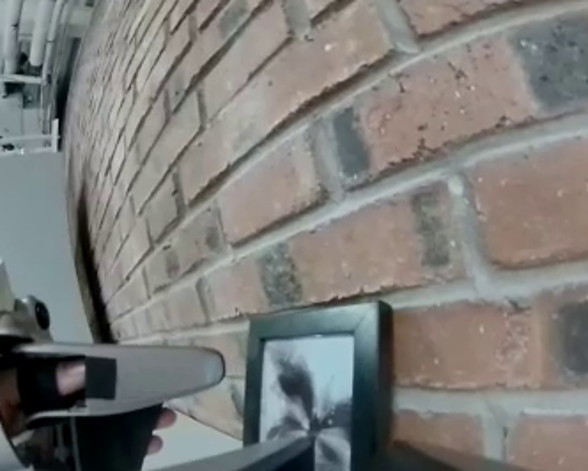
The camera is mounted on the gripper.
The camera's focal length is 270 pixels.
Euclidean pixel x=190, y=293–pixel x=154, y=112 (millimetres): 233
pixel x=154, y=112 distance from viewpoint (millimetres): 338
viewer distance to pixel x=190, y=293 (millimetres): 291
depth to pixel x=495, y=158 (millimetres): 94
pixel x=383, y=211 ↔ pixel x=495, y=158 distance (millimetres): 57
